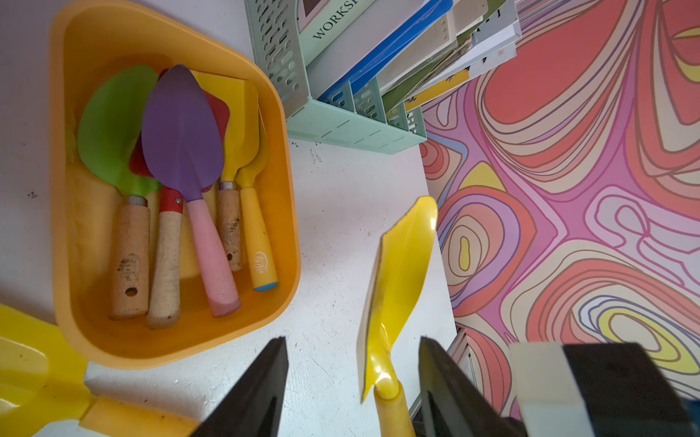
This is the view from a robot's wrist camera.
In the depth comparison of the storage box at pixel x=60, y=227 and the file organizer at pixel x=341, y=125, the closer one is the storage box.
The distance from the camera to pixel x=131, y=269 is 184 millimeters.
Pixel x=196, y=380 appears at a camera distance of 225 millimeters.
Looking through the camera, pixel x=84, y=83 is about 188 millimeters away.
Relative to the camera, pixel x=147, y=387 sits at a depth of 200 millimeters.
By my estimate, pixel x=70, y=20 is 154 millimeters from the camera.
Taking depth into account, the storage box at pixel x=60, y=227 and the file organizer at pixel x=341, y=125 are 289 millimeters apart.
The camera is separated from pixel x=340, y=360 by 358 millimeters.
